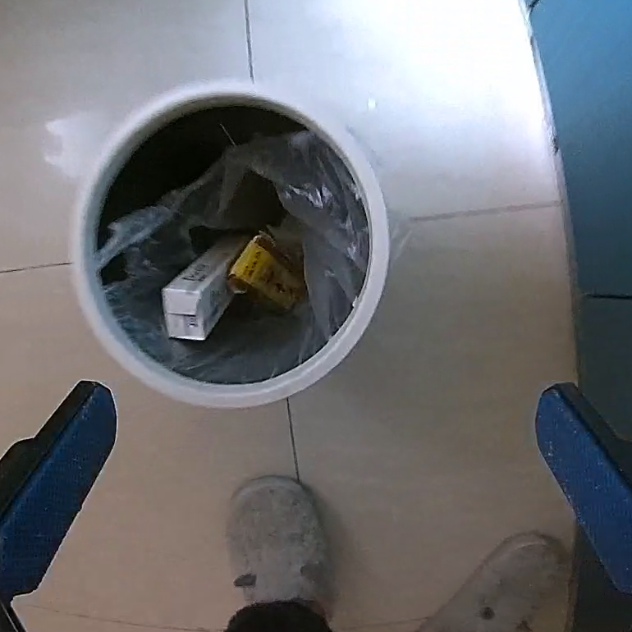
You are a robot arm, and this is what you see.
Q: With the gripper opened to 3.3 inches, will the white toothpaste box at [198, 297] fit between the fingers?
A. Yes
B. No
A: A
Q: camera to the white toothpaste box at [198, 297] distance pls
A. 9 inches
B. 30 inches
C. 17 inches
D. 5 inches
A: C
